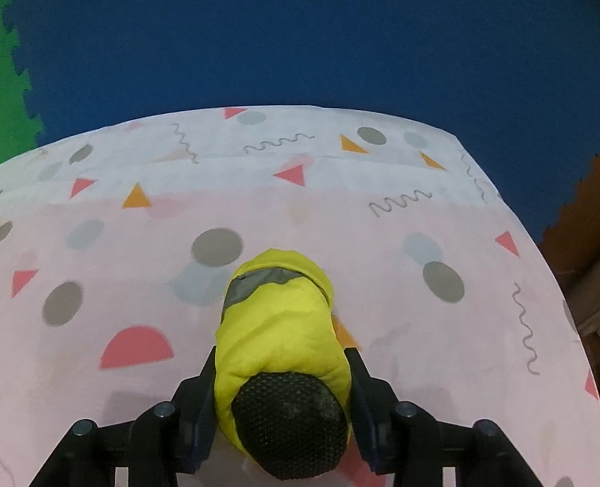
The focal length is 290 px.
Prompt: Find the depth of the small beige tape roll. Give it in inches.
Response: This photo doesn't show any small beige tape roll.

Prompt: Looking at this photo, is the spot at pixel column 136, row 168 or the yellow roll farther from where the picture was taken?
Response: the spot at pixel column 136, row 168

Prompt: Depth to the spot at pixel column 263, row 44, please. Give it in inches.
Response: roughly 10.2 in

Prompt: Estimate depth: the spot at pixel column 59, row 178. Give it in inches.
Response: roughly 8.2 in

